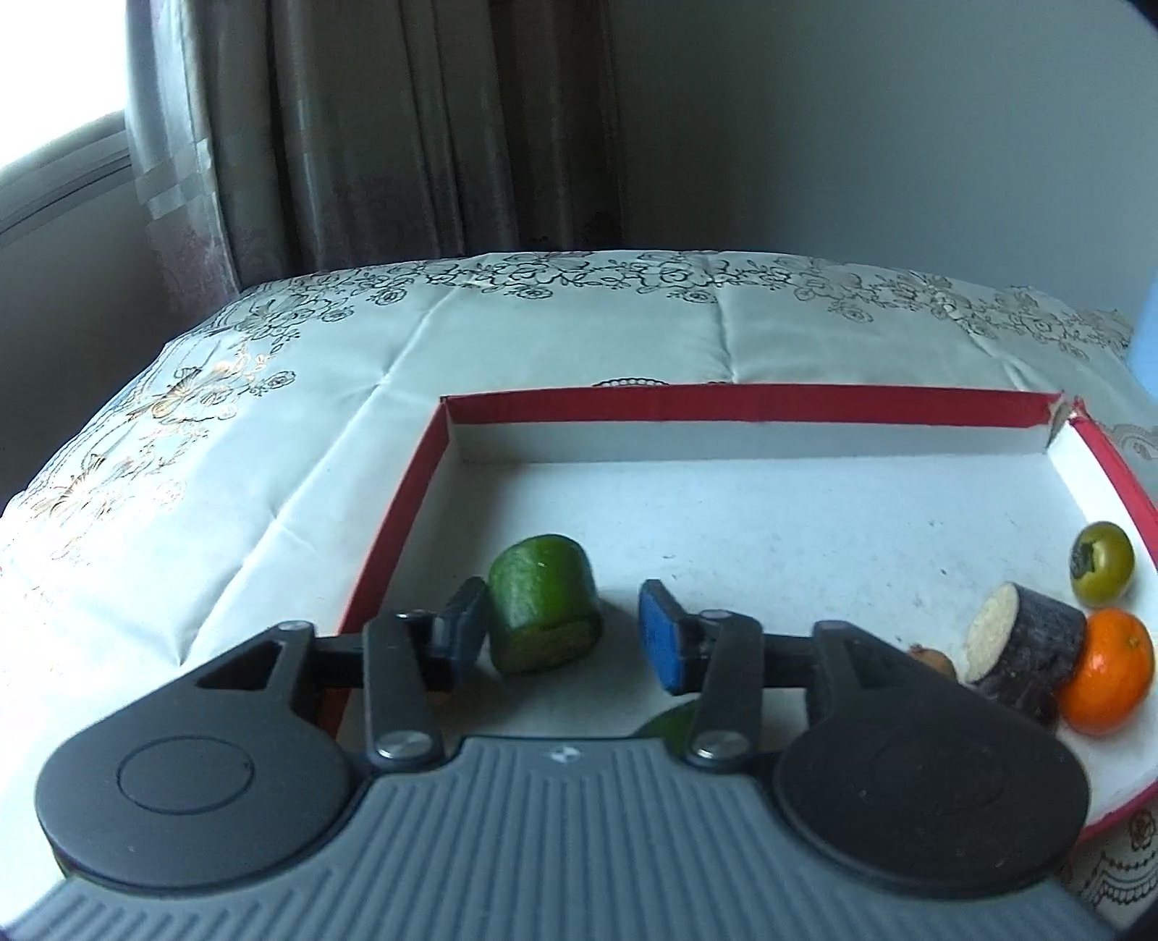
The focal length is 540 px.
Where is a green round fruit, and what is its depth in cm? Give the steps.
Position in the image: (541, 583)
Endpoints: (495, 610), (597, 593)
Size in pixels = sqrt((597 - 495)^2 + (610 - 593)^2) = 103 px
Actual size ≈ 2.8 cm
Distance from the camera = focal length * actual size / size in pixels = 540 * 2.8 / 103 = 14.7 cm
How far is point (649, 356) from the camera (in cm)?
29.9
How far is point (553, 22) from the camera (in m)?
0.76
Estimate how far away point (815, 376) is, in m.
0.28
